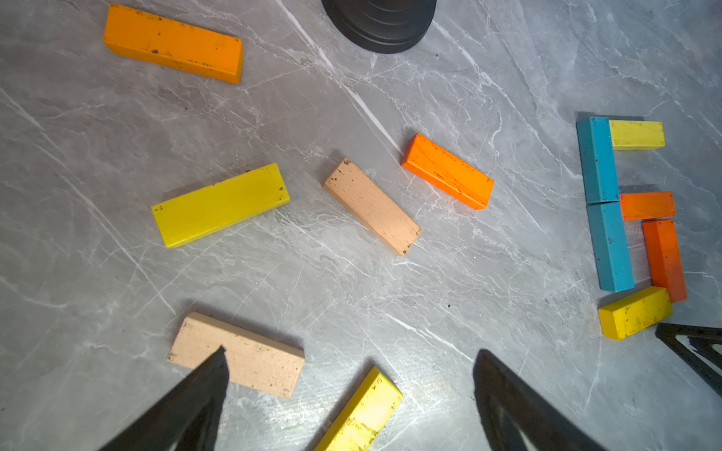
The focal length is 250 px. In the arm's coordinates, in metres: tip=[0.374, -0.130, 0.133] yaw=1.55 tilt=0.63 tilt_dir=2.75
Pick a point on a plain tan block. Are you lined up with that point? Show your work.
Plain tan block: at (264, 363)
Where the gripper would land if lowered vertically: (317, 303)
Offset right in the picture: about -0.039 m
Offset up in the picture: about -0.036 m
Picture right, in the arm's axes = (cos(yaw), sin(yaw)) = (cos(1.55), sin(1.55)) = (0.021, 1.000)
Picture up, in the arm's axes = (-sin(yaw), cos(yaw)) = (-1.000, 0.021)
Move = offset right * picture right + offset up * picture up = -0.039 * (0.021, 1.000) + (-0.036) * (-1.000, 0.021) = (0.035, -0.040) m
New position = tip + move = (0.374, -0.130) + (0.035, -0.040) = (0.409, -0.170) m
Length of the move = sqrt(0.035^2 + (-0.040)^2) = 0.053 m
Lined up (within 0.02 m)? 0.053 >= 0.02, so no
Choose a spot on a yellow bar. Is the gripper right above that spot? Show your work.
Yellow bar: at (201, 212)
Where the gripper would land if lowered vertically: (317, 303)
Offset right in the picture: about -0.083 m
Offset up in the picture: about 0.066 m
Picture right, in the arm's axes = (cos(yaw), sin(yaw)) = (cos(1.55), sin(1.55)) = (0.021, 1.000)
Picture up, in the arm's axes = (-sin(yaw), cos(yaw)) = (-1.000, 0.021)
Move = offset right * picture right + offset up * picture up = -0.083 * (0.021, 1.000) + 0.066 * (-1.000, 0.021) = (-0.068, -0.082) m
New position = tip + move = (0.374, -0.130) + (-0.068, -0.082) = (0.306, -0.212) m
Length of the move = sqrt((-0.068)^2 + (-0.082)^2) = 0.107 m
Lined up (within 0.02 m)? 0.107 >= 0.02, so no
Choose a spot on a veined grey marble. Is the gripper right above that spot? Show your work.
Veined grey marble: at (121, 132)
Where the gripper would land if lowered vertically: (317, 303)
Offset right in the picture: about -0.144 m
Offset up in the picture: about 0.122 m
Picture right, in the arm's axes = (cos(yaw), sin(yaw)) = (cos(1.55), sin(1.55)) = (0.021, 1.000)
Picture up, in the arm's axes = (-sin(yaw), cos(yaw)) = (-1.000, 0.021)
Move = offset right * picture right + offset up * picture up = -0.144 * (0.021, 1.000) + 0.122 * (-1.000, 0.021) = (-0.125, -0.141) m
New position = tip + move = (0.374, -0.130) + (-0.125, -0.141) = (0.249, -0.271) m
Length of the move = sqrt((-0.125)^2 + (-0.141)^2) = 0.188 m
Lined up (within 0.02 m)? 0.188 >= 0.02, so no
